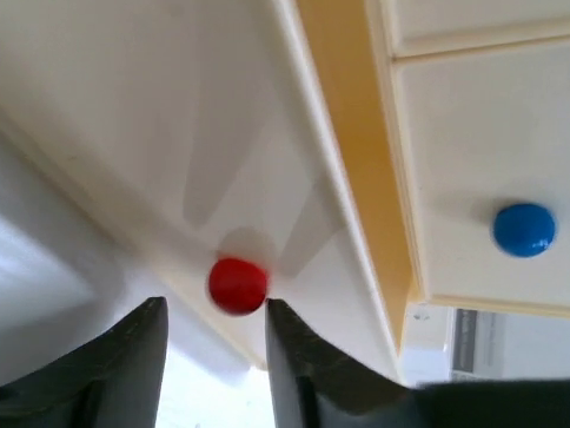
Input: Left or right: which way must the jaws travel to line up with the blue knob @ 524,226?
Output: Easy: right.
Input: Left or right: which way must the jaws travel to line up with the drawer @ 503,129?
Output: Easy: right.
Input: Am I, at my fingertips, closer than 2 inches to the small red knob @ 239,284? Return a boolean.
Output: True
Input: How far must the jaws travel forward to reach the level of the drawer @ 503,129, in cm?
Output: I'd say 2.4 centimetres.
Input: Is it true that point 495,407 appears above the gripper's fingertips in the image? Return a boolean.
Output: False.
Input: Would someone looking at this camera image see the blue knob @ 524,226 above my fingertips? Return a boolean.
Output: True.
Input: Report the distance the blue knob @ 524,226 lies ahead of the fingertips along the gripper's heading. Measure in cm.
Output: It's 2.0 centimetres.
